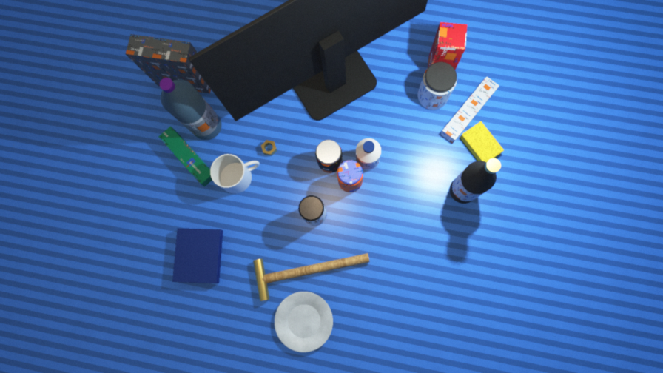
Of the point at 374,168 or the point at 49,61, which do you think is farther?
the point at 49,61

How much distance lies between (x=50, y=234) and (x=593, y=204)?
1.511 meters

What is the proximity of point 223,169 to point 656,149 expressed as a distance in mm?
1205

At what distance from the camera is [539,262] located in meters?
1.302

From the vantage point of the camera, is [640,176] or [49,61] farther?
[49,61]

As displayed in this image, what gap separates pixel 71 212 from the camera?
1.389m

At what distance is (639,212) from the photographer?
1.314 meters

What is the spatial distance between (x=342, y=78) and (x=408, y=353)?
0.763 metres

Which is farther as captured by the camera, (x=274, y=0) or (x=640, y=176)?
(x=274, y=0)

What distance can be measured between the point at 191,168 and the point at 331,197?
0.398 metres

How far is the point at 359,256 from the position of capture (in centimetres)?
130.4

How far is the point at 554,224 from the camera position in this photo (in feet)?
4.326

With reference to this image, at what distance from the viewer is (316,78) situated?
1418 mm

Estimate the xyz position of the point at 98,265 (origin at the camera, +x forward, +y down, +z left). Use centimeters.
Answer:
(135.7, 22.0, 65.0)

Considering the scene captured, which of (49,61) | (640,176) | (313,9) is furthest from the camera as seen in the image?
(49,61)

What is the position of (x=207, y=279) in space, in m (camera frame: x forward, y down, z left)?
(1.306, 0.249, 0.332)

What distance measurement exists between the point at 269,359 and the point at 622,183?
1.067 m

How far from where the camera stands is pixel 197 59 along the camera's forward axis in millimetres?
943

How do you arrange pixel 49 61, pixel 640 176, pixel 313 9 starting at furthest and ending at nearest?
1. pixel 49 61
2. pixel 640 176
3. pixel 313 9

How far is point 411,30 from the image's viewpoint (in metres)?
1.442

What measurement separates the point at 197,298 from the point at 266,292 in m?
0.196

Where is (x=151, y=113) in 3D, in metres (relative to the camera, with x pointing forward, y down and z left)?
(1.433, -0.214, 0.530)

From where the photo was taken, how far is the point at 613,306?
1272mm
